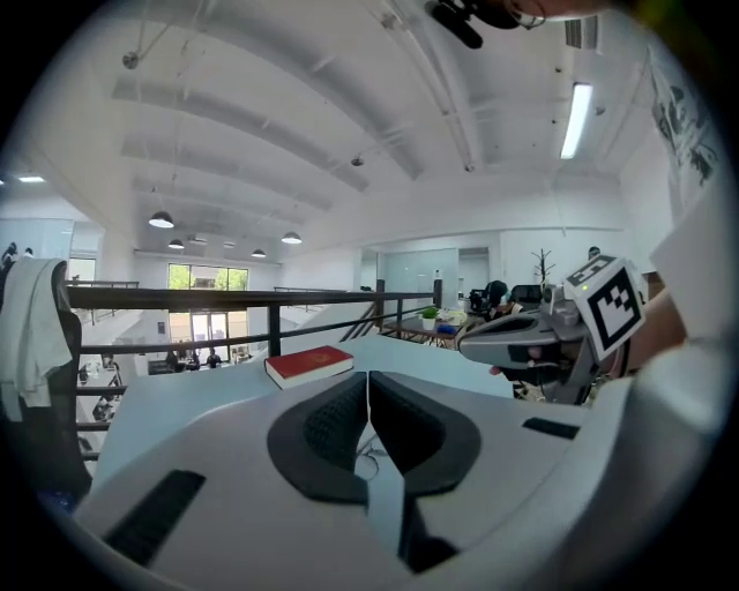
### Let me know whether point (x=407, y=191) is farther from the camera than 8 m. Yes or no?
no

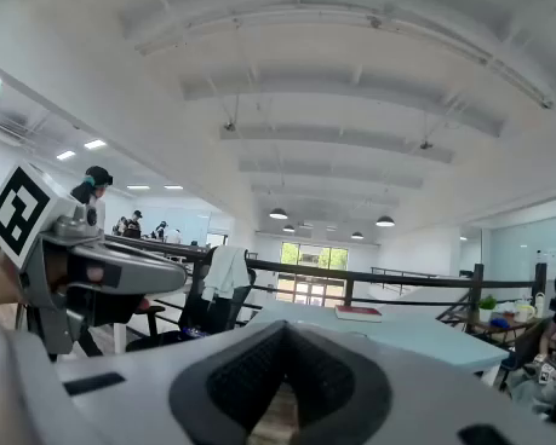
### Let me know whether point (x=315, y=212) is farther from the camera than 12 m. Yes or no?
no

